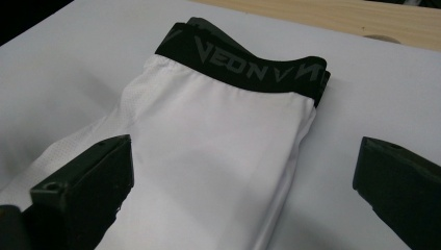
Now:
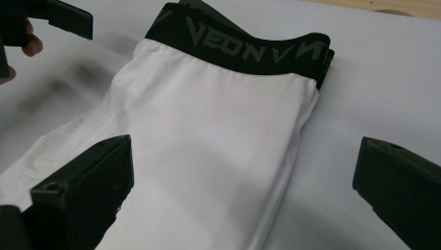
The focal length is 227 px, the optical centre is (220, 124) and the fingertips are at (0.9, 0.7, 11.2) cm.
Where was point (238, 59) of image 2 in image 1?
[242, 77]
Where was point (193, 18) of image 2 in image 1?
[202, 37]
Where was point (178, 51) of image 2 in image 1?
[187, 68]
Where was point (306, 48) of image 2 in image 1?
[305, 70]
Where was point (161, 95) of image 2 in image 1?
[169, 107]
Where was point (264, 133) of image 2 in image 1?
[266, 146]
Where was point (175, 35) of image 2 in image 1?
[184, 53]
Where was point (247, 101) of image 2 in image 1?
[250, 116]
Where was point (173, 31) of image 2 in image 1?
[182, 49]
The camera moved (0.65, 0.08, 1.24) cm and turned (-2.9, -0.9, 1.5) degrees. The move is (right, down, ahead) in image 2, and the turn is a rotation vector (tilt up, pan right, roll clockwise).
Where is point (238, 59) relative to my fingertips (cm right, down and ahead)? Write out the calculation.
Match in image 1: (242, 77)
Lens distortion: small
With the camera's turn undone = (242, 77) rotated by (2.9, 0.9, -1.5) degrees = (244, 64)
Shift in x = 244 - 238 = 6 px, too small to triangulate
Depth ≈ 17.2 cm
Right of the camera = (x - centre x) * depth / focal length = (238 - 220) * 17.2 / 227 = 1.4 cm
Down from the camera = (y - centre y) * depth / focal length = (59 - 124) * 17.2 / 227 = -4.9 cm
From the fingertips = (right, down, depth) - fingertips = (1.4, -4.9, 17.2) - (0.9, 0.7, 11.2) = (0.5, -5.6, 6.0) cm
Is that point where the fingertips would close? no
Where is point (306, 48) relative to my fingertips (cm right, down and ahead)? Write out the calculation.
Match in image 1: (305, 70)
Lens distortion: small
With the camera's turn undone = (305, 70) rotated by (2.9, 0.9, -1.5) degrees = (309, 55)
Shift in y = 55 - 48 = 7 px, too small to triangulate
Depth ≈ 15.0 cm
Right of the camera = (x - centre x) * depth / focal length = (306 - 220) * 15.0 / 227 = 5.7 cm
Down from the camera = (y - centre y) * depth / focal length = (48 - 124) * 15.0 / 227 = -5.0 cm
From the fingertips = (right, down, depth) - fingertips = (5.7, -5.0, 15.0) - (0.9, 0.7, 11.2) = (4.8, -5.7, 3.8) cm
Is that point where the fingertips would close? no
